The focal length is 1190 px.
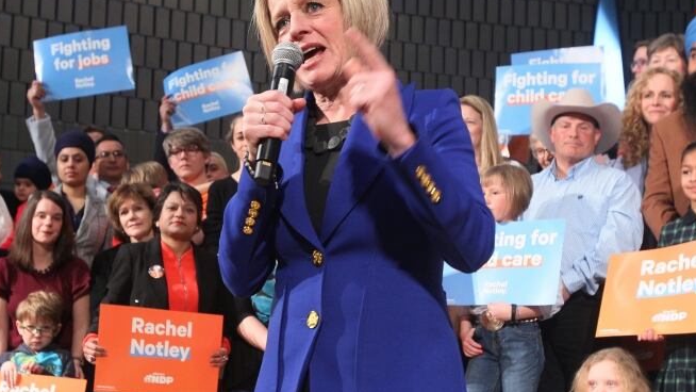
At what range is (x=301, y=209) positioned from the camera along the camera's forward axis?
178cm

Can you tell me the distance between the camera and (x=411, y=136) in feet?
5.54

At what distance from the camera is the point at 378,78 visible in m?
1.63

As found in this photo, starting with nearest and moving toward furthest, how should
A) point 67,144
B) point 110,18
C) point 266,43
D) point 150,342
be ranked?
point 266,43, point 150,342, point 67,144, point 110,18

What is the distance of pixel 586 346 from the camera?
180 inches

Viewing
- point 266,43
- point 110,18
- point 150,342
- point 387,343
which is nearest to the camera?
point 387,343

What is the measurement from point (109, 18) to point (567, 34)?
13.1ft

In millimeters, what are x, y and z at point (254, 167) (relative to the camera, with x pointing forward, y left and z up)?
(1750, 137, 42)

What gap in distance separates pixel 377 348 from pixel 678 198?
3.46 m

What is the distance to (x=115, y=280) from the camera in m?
4.83

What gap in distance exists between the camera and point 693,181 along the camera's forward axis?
4.49 meters

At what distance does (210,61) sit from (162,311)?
115 inches

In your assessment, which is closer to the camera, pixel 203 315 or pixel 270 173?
pixel 270 173

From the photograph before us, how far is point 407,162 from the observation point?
5.48 feet

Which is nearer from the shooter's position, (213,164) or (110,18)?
(213,164)

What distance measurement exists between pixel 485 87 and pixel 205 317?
609 cm

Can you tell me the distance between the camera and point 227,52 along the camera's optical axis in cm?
947

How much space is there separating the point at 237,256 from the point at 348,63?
0.36 metres

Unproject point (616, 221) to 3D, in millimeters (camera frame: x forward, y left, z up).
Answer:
(4680, -1051, -98)

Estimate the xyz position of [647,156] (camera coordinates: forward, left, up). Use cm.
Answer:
(547, -137, 18)

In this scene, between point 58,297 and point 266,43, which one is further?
point 58,297

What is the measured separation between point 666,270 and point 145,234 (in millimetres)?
2311

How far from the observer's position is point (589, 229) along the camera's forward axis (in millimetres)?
4729
